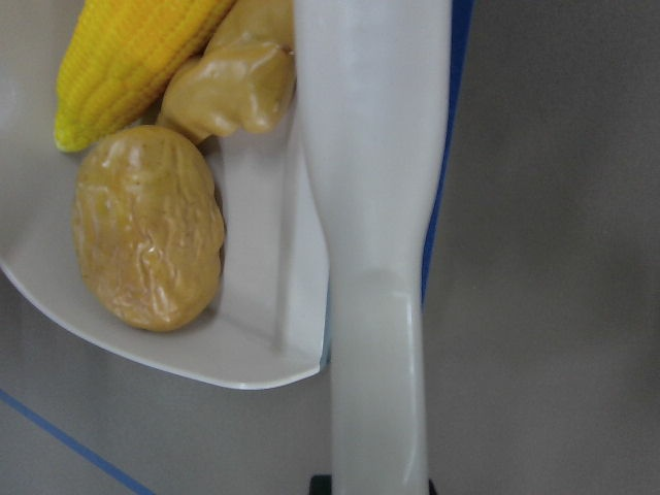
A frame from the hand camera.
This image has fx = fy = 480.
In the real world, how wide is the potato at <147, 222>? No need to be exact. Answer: 7 cm
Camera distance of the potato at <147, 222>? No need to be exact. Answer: 20 cm
